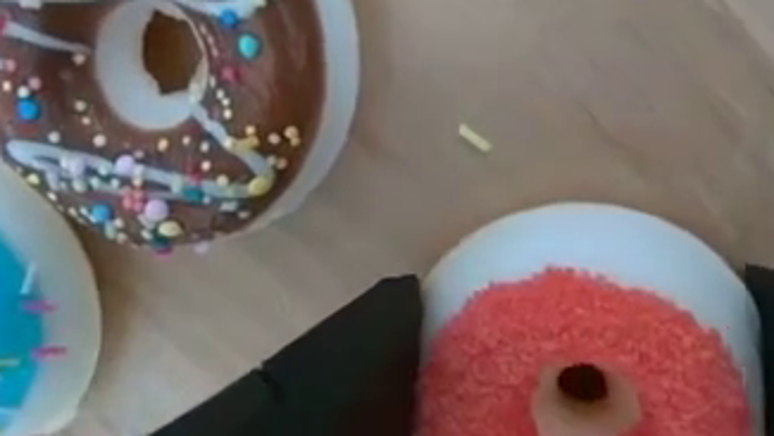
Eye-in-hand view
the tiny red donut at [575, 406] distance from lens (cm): 9.7
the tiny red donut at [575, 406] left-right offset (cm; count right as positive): -0.1
